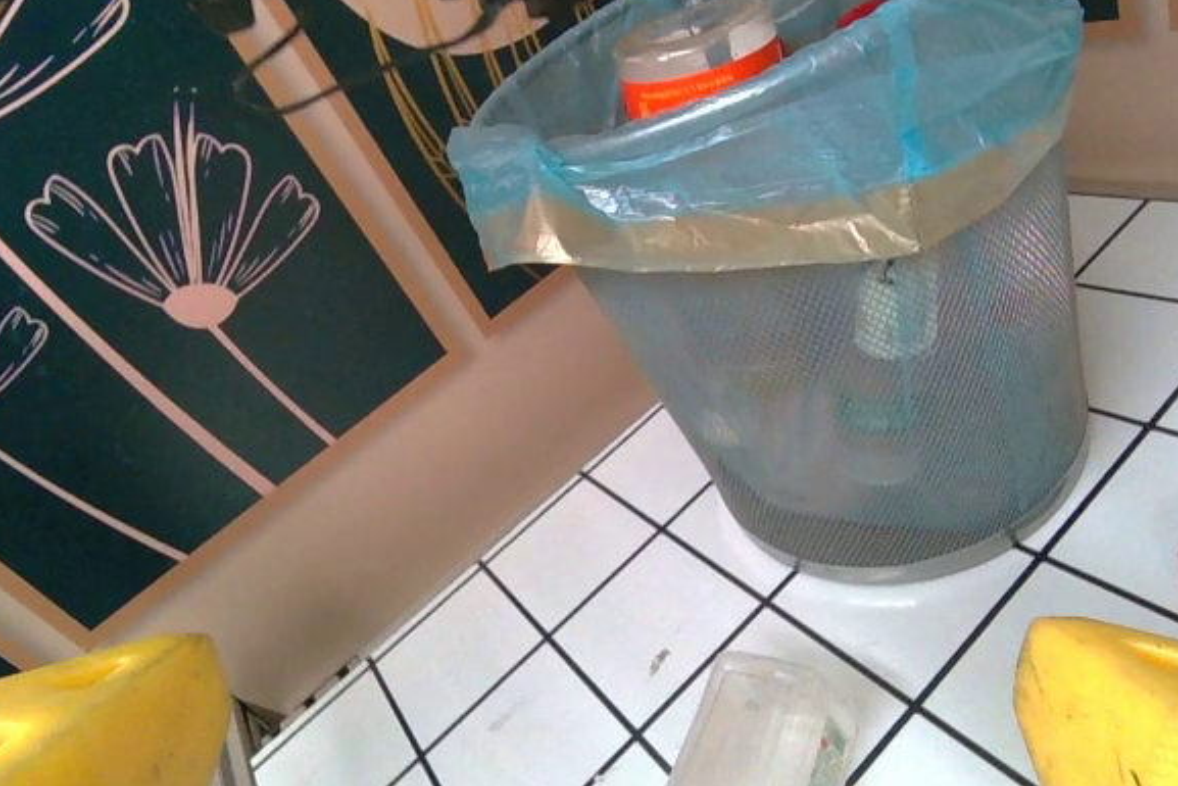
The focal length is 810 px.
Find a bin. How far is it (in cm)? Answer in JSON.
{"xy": [823, 250], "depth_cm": 27.1}
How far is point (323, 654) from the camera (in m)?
0.630
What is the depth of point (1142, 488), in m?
0.398
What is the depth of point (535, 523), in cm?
59.4
